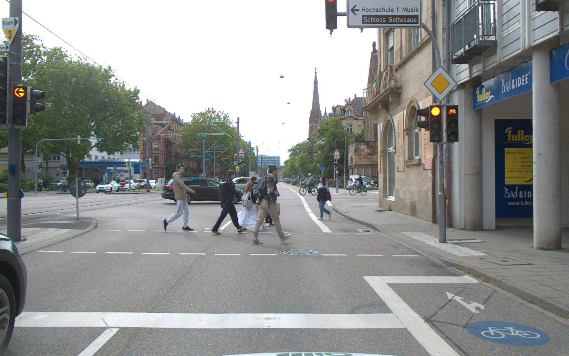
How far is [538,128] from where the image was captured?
973 centimetres

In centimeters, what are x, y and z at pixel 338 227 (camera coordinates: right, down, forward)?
(154, 155, 1475)

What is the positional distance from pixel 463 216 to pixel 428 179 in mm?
2410

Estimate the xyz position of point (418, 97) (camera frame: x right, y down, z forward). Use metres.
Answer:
(4.47, -2.57, 16.61)

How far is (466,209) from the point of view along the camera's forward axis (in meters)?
13.4

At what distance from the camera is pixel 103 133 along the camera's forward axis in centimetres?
7446

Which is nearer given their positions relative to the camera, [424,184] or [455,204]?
[455,204]

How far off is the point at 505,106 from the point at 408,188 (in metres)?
5.33

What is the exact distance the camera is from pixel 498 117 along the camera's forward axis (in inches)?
531

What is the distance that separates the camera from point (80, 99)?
66.9 metres

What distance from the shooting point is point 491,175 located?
13.4m

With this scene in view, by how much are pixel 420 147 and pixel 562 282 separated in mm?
10186

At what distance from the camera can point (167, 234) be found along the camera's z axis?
12.5m

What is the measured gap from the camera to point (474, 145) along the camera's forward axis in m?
13.2

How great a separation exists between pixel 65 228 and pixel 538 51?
12.2 metres

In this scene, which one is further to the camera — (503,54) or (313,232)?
(313,232)

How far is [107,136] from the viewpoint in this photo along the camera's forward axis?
76.3 m

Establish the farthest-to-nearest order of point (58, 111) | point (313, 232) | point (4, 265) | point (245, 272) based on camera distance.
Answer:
point (58, 111), point (313, 232), point (245, 272), point (4, 265)

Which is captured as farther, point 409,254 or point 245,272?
point 409,254

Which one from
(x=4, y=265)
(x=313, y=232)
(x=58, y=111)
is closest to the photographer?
(x=4, y=265)

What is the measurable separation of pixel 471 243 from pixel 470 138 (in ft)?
11.9

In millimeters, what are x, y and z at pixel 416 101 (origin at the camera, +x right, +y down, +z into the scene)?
(4461, -2457, 16710)

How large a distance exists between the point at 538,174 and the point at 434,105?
207 inches
